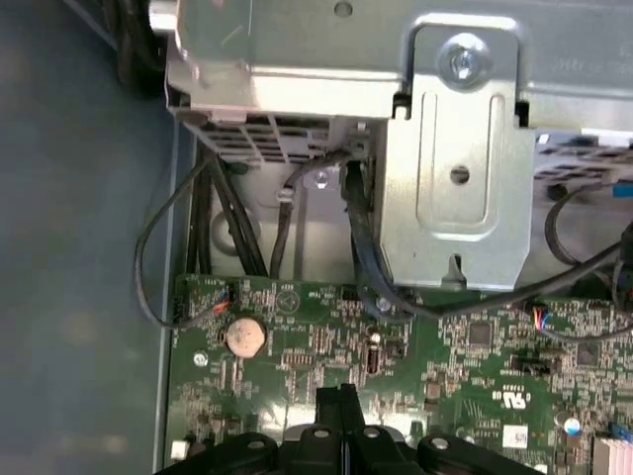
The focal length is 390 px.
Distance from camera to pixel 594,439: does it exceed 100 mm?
yes
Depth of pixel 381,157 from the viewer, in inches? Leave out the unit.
5.1
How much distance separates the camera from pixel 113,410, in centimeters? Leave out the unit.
15.4
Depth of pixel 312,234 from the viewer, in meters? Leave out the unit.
0.222
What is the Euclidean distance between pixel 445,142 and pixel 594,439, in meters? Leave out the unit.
0.188
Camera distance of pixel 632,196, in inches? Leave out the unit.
7.7
